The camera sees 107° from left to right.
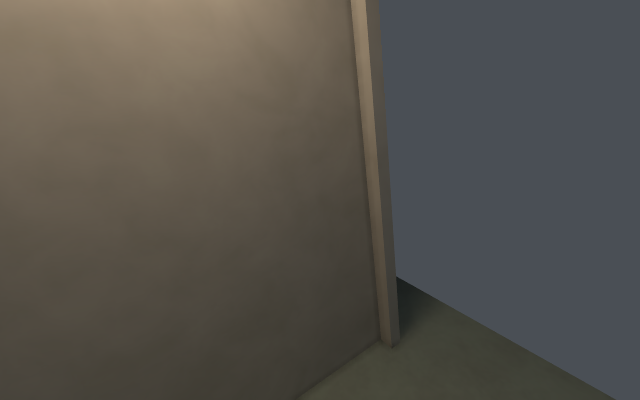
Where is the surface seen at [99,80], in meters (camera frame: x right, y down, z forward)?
(-0.770, -0.417, 0.834)

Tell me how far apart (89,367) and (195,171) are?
884mm

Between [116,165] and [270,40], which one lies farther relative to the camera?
[270,40]

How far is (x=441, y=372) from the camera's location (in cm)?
156.0

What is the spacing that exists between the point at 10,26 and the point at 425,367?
2.488 m

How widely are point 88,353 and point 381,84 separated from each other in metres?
1.809

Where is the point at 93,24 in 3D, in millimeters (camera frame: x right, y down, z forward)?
(-763, -591, 804)

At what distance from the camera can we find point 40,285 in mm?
844

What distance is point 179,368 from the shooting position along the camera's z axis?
3.713 feet

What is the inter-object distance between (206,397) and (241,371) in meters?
0.189

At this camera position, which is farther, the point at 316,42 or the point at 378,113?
the point at 378,113

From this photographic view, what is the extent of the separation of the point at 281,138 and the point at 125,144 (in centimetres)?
62.4

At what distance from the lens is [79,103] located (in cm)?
81.9

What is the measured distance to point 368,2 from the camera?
1.195 metres

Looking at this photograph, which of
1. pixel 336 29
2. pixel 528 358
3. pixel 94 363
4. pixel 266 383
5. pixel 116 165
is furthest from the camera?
pixel 528 358

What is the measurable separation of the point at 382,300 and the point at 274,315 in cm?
80.0

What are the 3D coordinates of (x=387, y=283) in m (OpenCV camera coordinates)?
(0.459, 0.568, 1.626)

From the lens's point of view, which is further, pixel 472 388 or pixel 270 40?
pixel 472 388

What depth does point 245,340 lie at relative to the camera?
1.281 metres

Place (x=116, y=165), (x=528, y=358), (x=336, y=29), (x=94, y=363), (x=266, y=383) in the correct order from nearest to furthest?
(x=116, y=165)
(x=94, y=363)
(x=336, y=29)
(x=266, y=383)
(x=528, y=358)

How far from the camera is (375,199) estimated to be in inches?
59.11

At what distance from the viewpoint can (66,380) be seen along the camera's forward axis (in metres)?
0.925

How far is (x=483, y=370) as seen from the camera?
1.536 meters
